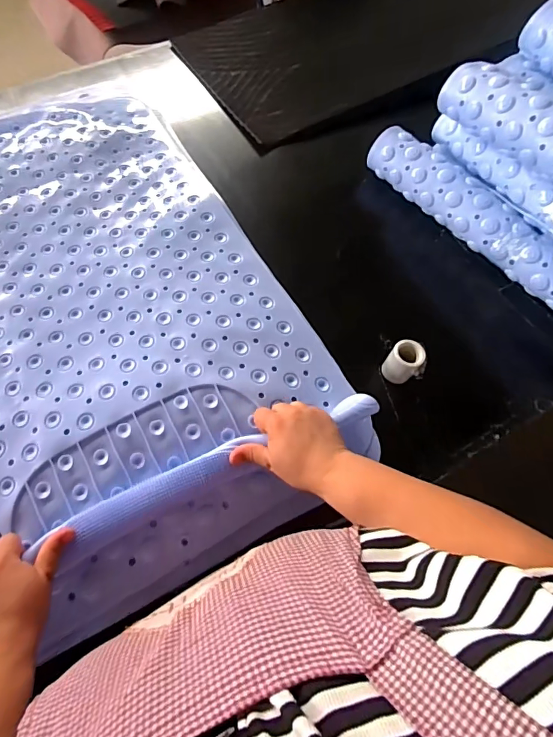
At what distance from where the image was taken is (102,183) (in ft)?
2.339

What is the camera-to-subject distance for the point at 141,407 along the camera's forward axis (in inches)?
21.17

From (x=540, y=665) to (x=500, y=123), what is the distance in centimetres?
71.6

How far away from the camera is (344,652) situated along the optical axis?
0.834ft

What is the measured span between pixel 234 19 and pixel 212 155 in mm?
519

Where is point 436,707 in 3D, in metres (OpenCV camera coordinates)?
(0.069, 0.150, 0.219)

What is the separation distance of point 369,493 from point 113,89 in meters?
1.046

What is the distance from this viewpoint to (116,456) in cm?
51.8

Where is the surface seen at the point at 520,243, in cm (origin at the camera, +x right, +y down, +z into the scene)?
(38.7, -20.8, 72.1)

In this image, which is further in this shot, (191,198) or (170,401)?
(191,198)

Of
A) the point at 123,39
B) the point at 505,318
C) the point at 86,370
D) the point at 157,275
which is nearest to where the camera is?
the point at 86,370

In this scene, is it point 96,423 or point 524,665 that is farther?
point 96,423

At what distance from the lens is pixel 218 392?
0.564 m

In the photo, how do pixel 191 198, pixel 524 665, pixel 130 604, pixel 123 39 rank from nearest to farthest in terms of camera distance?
pixel 524 665
pixel 130 604
pixel 191 198
pixel 123 39

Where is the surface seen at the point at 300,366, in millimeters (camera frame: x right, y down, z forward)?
(28, -8, 611)

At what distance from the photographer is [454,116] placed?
0.721 metres

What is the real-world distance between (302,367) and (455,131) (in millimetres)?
554

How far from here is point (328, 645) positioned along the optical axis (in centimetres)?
26.0

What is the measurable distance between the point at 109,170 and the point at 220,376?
47.3cm

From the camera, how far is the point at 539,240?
71.5 cm

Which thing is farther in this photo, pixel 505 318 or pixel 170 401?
pixel 505 318

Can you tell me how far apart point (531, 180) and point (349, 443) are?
0.510 m

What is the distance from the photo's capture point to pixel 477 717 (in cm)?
21.1
